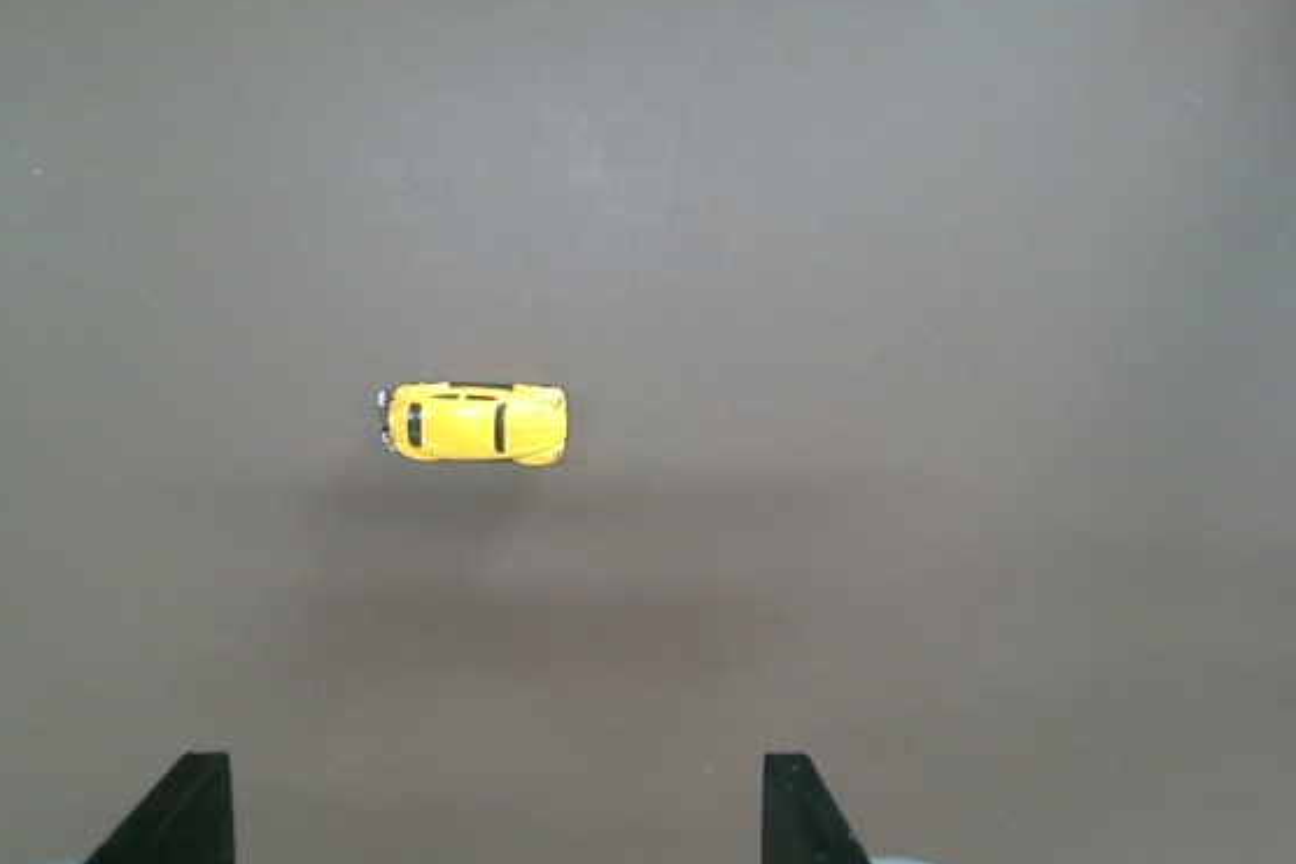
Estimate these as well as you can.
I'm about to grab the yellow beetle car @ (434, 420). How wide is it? 1.8 inches.
